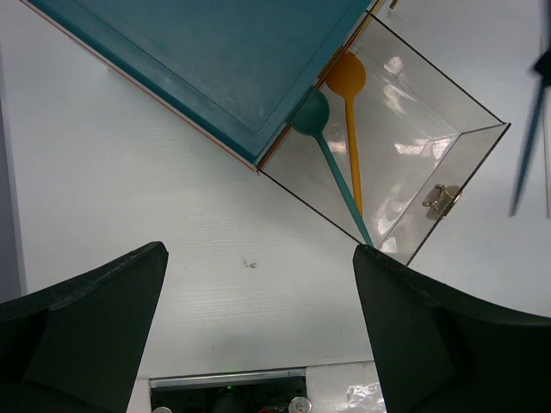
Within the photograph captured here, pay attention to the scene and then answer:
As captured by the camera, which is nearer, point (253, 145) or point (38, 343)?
point (38, 343)

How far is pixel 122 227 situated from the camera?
419mm

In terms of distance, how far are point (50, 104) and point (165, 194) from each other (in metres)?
0.179

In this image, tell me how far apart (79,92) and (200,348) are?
353mm

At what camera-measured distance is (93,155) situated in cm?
41.4

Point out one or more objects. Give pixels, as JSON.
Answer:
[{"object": "orange spoon", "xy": [349, 112]}, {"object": "teal spoon", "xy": [331, 163]}]

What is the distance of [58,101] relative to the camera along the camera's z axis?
40.9 cm

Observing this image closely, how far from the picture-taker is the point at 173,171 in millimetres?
417

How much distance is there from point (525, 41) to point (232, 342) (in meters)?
0.533

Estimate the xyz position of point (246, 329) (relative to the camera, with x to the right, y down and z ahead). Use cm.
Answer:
(-3.3, 15.1, 42.9)

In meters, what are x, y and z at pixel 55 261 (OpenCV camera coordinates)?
(-0.273, 0.063, 0.419)

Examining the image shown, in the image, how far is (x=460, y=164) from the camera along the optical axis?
0.309 metres

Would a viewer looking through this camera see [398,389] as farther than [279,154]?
No

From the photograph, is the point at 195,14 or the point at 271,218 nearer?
the point at 195,14

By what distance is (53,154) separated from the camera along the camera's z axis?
0.413 m

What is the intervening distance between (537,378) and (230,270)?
0.387 metres

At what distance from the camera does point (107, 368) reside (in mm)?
98

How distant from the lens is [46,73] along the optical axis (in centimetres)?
40.7
